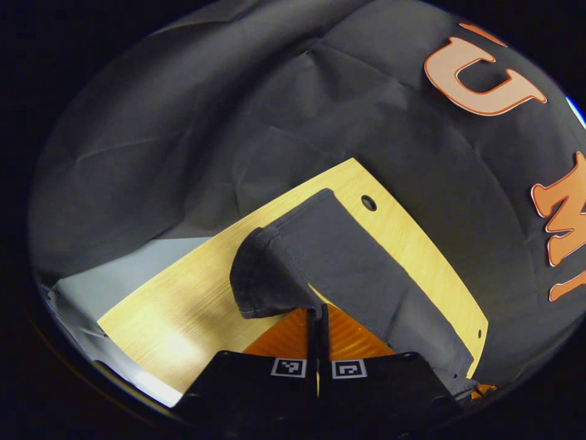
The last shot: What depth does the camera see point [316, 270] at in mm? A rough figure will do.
317mm.

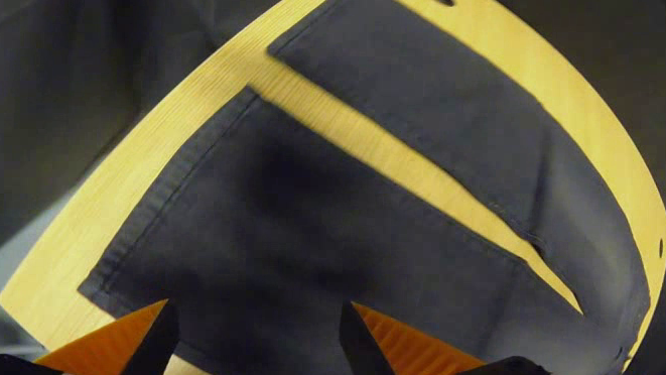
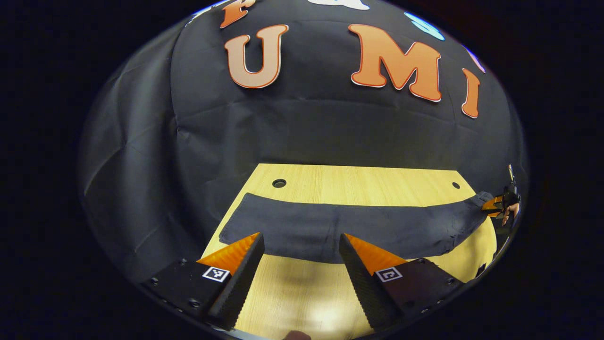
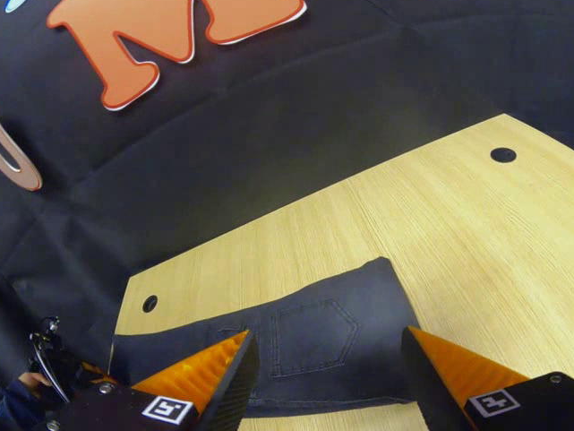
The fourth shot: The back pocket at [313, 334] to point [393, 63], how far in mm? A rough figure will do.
508mm.

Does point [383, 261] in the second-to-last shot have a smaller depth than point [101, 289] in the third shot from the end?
Yes.

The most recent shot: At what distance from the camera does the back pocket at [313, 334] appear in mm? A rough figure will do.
343mm.

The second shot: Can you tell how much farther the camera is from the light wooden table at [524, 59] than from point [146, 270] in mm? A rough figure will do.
208mm.

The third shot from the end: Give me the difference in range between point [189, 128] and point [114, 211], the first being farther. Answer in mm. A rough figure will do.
32mm.

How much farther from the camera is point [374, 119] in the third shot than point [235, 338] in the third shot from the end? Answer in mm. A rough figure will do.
296mm.

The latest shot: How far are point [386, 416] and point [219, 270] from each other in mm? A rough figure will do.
457mm.

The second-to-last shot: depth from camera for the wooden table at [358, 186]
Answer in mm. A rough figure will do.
540mm.

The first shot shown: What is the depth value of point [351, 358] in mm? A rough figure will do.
68mm.

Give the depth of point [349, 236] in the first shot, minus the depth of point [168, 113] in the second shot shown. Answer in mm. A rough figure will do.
184mm.

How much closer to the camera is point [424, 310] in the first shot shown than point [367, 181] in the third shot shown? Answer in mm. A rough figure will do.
215mm.

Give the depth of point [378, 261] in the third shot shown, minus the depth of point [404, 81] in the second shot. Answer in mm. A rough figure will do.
-194mm.

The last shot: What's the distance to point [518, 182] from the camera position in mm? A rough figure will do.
383mm.

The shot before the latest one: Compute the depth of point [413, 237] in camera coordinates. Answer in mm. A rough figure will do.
311mm.

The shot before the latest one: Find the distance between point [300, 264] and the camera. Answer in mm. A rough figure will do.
310mm.

